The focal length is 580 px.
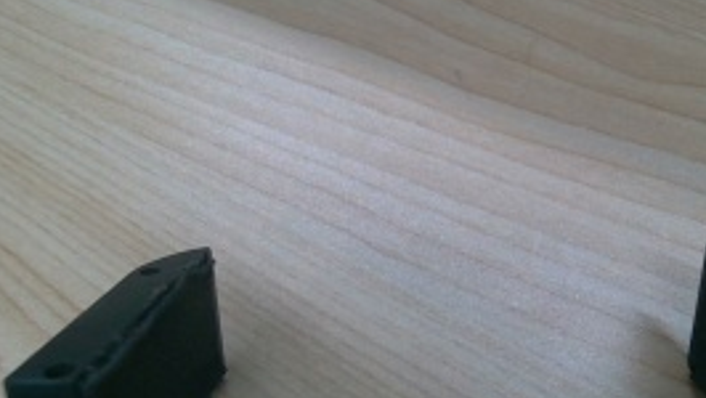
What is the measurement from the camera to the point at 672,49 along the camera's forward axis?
0.443 feet

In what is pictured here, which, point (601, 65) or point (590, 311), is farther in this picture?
point (601, 65)

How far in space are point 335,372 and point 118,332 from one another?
0.045 meters

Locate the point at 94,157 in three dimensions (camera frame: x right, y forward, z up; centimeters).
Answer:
(-5.6, 13.1, 0.9)

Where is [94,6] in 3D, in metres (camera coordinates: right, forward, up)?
(-0.065, 0.157, 0.049)

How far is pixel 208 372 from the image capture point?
89 millimetres

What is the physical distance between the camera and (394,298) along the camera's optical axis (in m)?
0.108

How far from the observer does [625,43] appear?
0.450ft

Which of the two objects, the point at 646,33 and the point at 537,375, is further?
the point at 646,33

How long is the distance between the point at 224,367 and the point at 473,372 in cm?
4.4

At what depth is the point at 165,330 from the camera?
0.238 ft

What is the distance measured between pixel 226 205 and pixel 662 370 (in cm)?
8.9

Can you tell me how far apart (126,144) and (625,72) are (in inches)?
4.53

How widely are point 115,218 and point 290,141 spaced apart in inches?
1.54

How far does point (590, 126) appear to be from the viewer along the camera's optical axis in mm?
125

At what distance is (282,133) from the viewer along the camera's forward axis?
131 mm

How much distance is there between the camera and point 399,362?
10.2cm

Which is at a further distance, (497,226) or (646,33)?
(646,33)

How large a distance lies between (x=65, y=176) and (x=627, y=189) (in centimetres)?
11.9

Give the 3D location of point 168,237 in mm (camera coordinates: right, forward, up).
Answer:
(-37, 119, -8)

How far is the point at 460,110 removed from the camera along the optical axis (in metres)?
0.130
